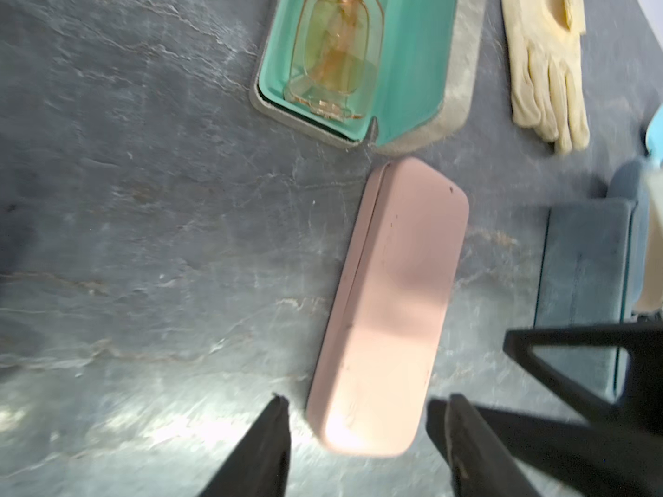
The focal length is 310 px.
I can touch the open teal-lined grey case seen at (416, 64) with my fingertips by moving 2.8 centimeters right, 8.9 centimeters up and 11.5 centimeters forward.
